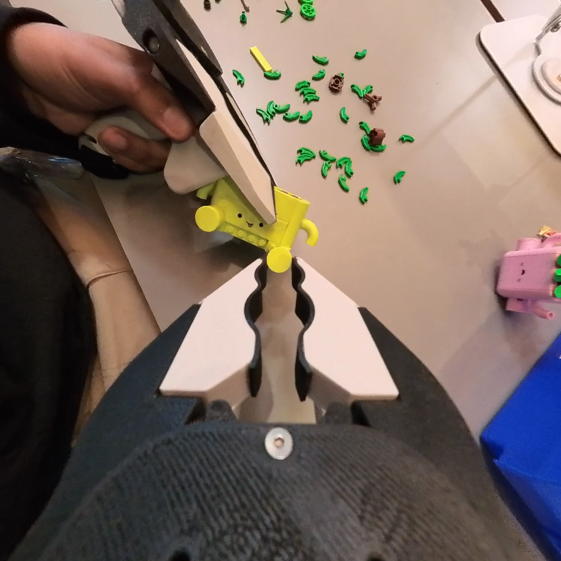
From this vantage point, how far off is the blue bin located at 531,425, in meters? -> 0.189
What depth would a depth sensor at the camera report for the surface at 358,368, in meters? -> 0.070
How far is the surface at 488,424 from me, looking through this camera, in meters? -> 0.214
Work out how far the white tray located at 516,76 is from the pot located at 291,212. I need it in meters. -> 0.432
what depth is the pot located at 291,212 at
I need it in meters. -> 0.154
Is the white tray located at 516,76 or the surface at 57,377 the nearer one? -> surface at 57,377
